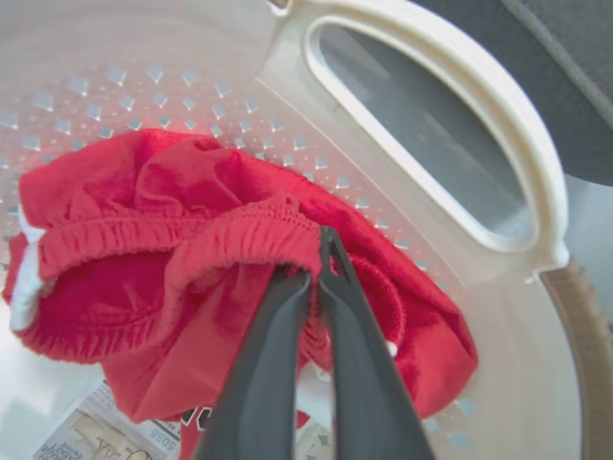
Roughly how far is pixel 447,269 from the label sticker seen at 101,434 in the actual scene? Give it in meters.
0.202

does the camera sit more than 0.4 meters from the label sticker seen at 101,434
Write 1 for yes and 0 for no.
0

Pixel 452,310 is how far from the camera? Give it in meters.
0.140

